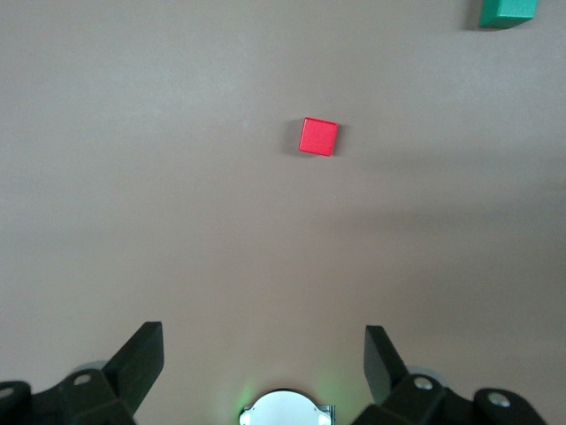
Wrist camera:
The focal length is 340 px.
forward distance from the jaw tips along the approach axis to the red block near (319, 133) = 36 cm
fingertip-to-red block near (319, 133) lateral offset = 6 cm to the right
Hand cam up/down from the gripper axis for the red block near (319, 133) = Up
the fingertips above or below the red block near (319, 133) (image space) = Below
